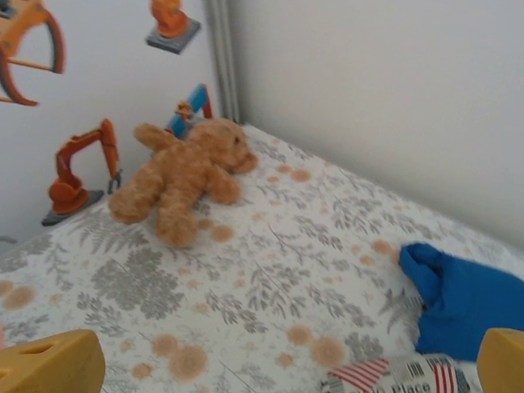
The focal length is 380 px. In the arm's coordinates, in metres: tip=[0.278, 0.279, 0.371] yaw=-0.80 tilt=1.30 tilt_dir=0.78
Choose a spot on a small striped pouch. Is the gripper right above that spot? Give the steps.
Small striped pouch: pixel (392, 385)
Where the gripper would land: below the picture
Gap right in the picture ≈ 0.100 m
Gap up in the picture ≈ 0.130 m
Picture right, in the arm's axes = (cos(yaw), sin(yaw)) = (cos(-0.80), sin(-0.80)) = (0.697, -0.717)
Picture up, in the arm's axes = (-sin(yaw), cos(yaw)) = (0.717, 0.697)
Move = gap right × picture right + gap up × picture up = 0.100 × (0.697, -0.717) + 0.130 × (0.717, 0.697) = (0.163, 0.019) m
Goal = tip + move = (0.278, 0.279) + (0.163, 0.019) = (0.441, 0.298) m
Length of the move = √(0.163² + 0.019²) = 0.164 m
Lined up (within 0.02 m)? 0.164 ≥ 0.02, so no
